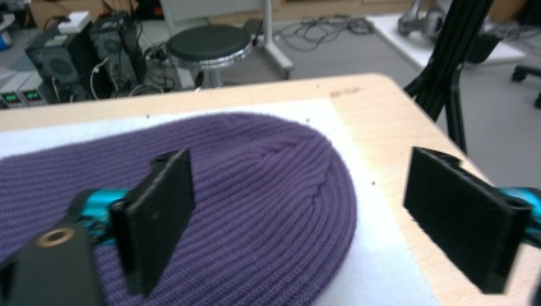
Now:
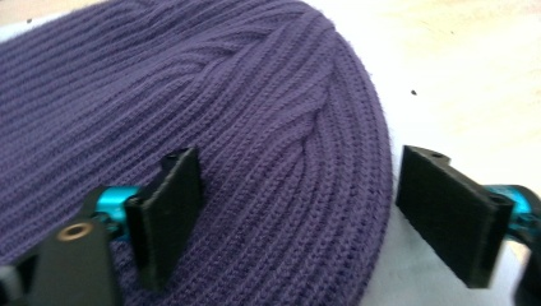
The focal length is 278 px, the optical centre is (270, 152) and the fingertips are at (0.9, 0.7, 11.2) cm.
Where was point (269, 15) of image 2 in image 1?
[298, 135]
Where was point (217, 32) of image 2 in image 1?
[270, 139]
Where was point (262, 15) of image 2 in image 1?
[294, 134]
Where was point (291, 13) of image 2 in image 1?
[309, 135]
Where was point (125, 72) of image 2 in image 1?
[217, 153]
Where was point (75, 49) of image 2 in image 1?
[190, 137]
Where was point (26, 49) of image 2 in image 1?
[161, 134]
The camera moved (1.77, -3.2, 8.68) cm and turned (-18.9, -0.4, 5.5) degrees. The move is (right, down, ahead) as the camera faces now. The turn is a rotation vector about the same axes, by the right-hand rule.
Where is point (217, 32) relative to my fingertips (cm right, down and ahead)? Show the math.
Match in image 1: (270, 139)
Lens distortion: small
With the camera's turn undone = (270, 139) rotated by (18.9, 0.4, -5.5) degrees = (266, 42)
Parallax in x = 266 − 217 = 49 px
Pixels from centre = 266 − 270 = -4 px
Depth = (focal length × move right − pixels from centre × move ahead) ÷ parallax = (278 × 1.77 − (-4) × 8.68) ÷ 49 = (492.06 − (-34.72)) ÷ 49 = 526.78 ÷ 49 = 10.8 cm
Right of the camera = (x − centre x) × depth ÷ focal length = (217 − 270) × 10.8 ÷ 278 = -2.1 cm
Down from the camera = (y − centre y) × depth ÷ focal length = (32 − 152) × 10.8 ÷ 278 = -4.7 cm
From the fingertips = (right, down, depth) − fingertips = (-2.1, -4.7, 10.8) − (0.9, 0.7, 11.2) = (-3.0, -5.4, -0.4) cm
Is that point where the fingertips would close? no
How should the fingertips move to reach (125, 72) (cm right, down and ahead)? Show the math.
Match in image 1: (217, 153)
Lens distortion: small
With the camera's turn undone = (217, 153) rotated by (18.9, 0.4, -5.5) degrees = (212, 64)
Parallax in x = 212 − 125 = 87 px
Pixels from centre = 212 − 270 = -58 px
Depth = (focal length × move right − pixels from centre × move ahead) ÷ parallax = (278 × 1.77 − (-58) × 8.68) ÷ 87 = (492.06 − (-503.44)) ÷ 87 = 995.5 ÷ 87 = 11.4 cm
Right of the camera = (x − centre x) × depth ÷ focal length = (125 − 270) × 11.4 ÷ 278 = -5.9 cm
Down from the camera = (y − centre y) × depth ÷ focal length = (72 − 152) × 11.4 ÷ 278 = -3.3 cm
From the fingertips = (right, down, depth) − fingertips = (-5.9, -3.3, 11.4) − (0.9, 0.7, 11.2) = (-6.8, -4.0, 0.2) cm
Is that point where the fingertips would close? no
